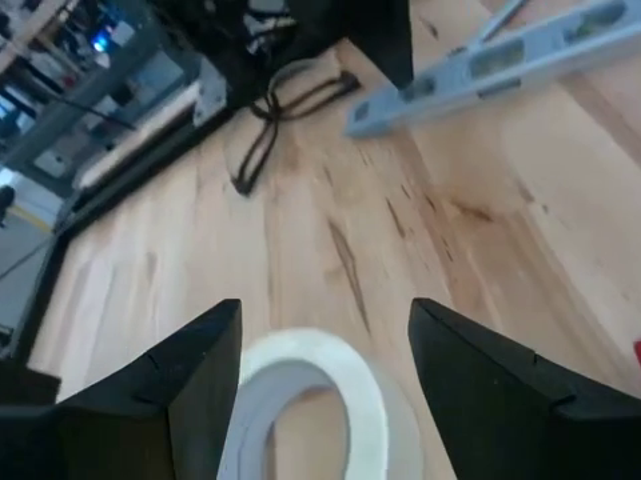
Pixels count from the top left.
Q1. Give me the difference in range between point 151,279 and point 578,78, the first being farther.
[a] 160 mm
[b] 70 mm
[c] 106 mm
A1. [a]

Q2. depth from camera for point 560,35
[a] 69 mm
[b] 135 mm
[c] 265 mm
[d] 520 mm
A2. [c]

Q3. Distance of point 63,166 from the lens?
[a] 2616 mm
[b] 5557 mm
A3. [a]

